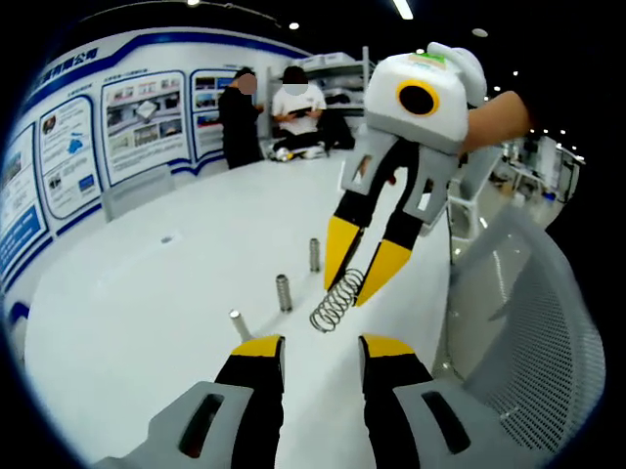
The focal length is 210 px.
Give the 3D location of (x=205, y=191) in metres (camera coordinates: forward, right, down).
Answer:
(0.792, -0.491, -0.211)

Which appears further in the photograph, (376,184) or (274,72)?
(274,72)

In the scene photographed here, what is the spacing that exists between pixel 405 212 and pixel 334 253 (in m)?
0.054

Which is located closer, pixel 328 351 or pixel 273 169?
pixel 328 351

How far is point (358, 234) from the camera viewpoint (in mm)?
134

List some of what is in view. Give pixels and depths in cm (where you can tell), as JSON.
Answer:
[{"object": "bare pin", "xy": [237, 320], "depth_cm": 19.0}, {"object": "spring", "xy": [335, 300]}]

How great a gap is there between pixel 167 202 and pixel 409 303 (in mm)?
934

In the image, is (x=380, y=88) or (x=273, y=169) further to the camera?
(x=273, y=169)

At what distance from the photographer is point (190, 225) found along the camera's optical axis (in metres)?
0.502

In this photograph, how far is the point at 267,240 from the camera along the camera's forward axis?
0.423 metres

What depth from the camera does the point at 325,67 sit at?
73.42 inches

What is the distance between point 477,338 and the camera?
188 mm

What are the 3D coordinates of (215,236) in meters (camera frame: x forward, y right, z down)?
(0.443, -0.240, -0.006)

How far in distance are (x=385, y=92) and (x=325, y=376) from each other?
0.255 metres

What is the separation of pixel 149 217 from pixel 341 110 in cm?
254.9

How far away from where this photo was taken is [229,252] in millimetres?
388

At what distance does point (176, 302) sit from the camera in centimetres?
26.5

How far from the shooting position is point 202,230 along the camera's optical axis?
473 millimetres
